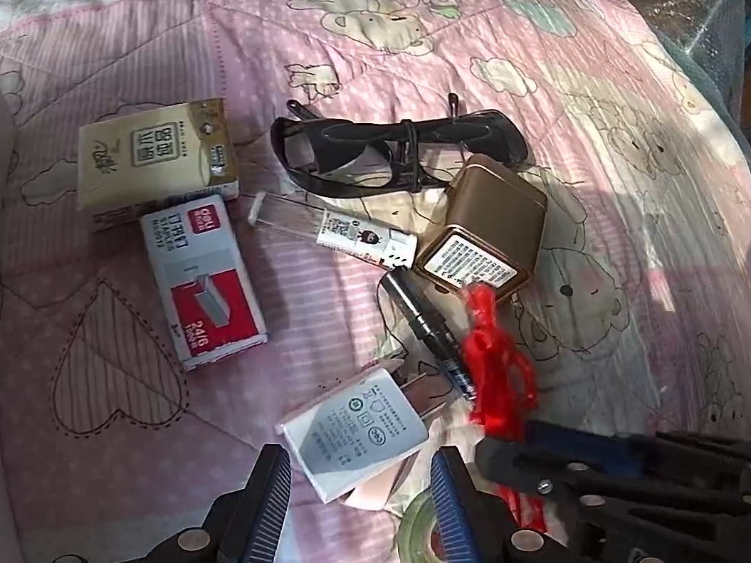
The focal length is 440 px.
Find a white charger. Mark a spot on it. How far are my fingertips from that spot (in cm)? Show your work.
Where the fingertips would meet: pixel (357, 456), depth ≈ 13.1 cm
White charger: pixel (356, 431), depth ≈ 14.7 cm
Ahead = object depth - fingertip depth = 14.7 - 13.1 = 1.6 cm
Right of the fingertips ≈ 0.0 cm
Down from the fingertips ≈ -0.4 cm
Straight-line distance = √(ahead² + right² + down²) = √(1.6² + 0.0² + (-0.4)²) = 1.6 cm
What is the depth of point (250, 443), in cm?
17.1
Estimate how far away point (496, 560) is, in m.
0.075
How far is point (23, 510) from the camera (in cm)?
13.3
